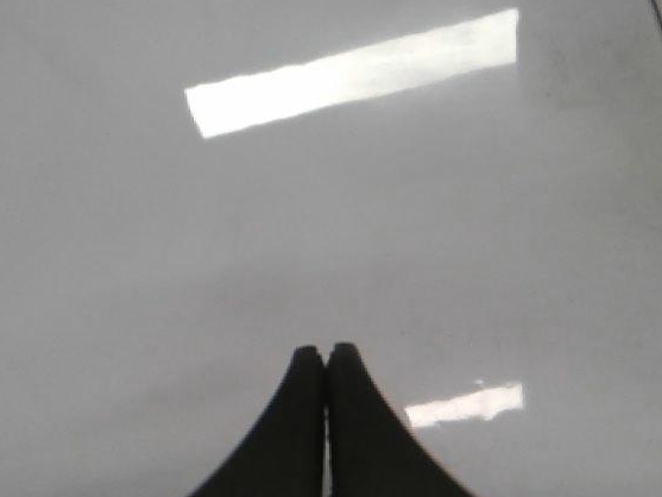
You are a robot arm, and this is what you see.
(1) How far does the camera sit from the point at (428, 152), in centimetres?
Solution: Approx. 18.5 centimetres
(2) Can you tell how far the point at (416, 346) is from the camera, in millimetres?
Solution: Approx. 173 millimetres
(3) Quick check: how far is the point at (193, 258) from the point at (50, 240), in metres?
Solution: Approx. 0.047 metres
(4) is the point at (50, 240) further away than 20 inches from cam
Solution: No
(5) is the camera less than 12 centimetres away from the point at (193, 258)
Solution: No
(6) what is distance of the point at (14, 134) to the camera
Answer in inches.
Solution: Approx. 7.7 inches
